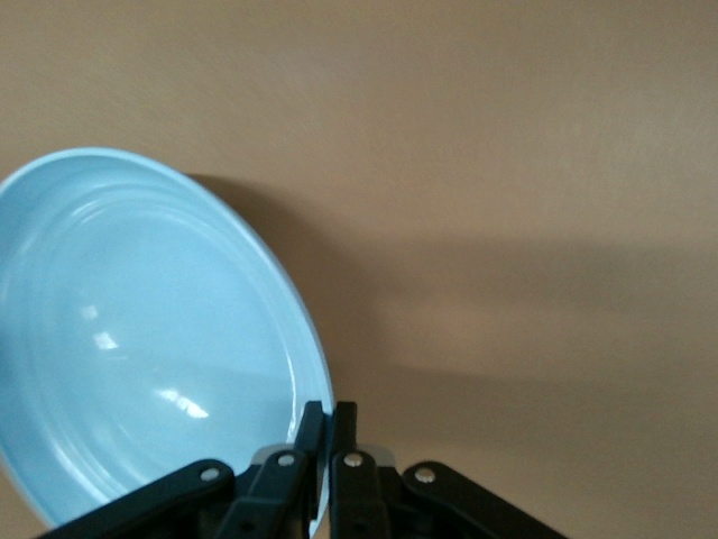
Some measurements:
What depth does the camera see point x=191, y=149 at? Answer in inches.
7.9in.

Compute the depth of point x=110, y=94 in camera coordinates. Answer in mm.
199mm.

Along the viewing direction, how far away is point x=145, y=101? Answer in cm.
19.8cm.

